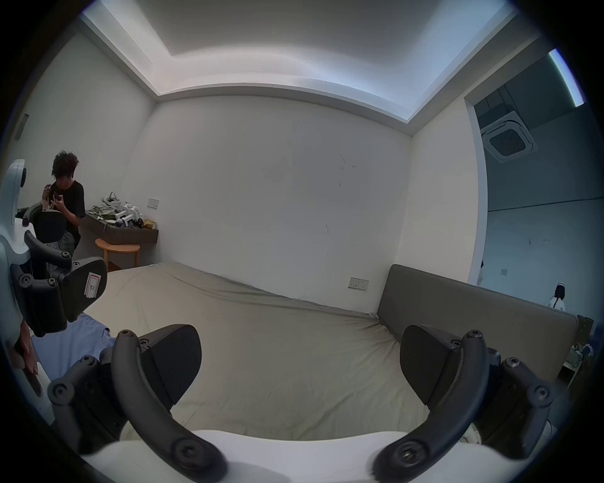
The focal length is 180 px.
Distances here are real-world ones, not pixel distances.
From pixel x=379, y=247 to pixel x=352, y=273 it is 0.34 m.
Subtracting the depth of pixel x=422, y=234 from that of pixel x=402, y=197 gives 0.31 m.
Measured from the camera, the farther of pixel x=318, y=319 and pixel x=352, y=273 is pixel x=352, y=273.
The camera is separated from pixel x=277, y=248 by 1.47 m.
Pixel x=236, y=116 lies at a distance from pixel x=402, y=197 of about 1.82 m.
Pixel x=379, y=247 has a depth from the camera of 1.48 m.
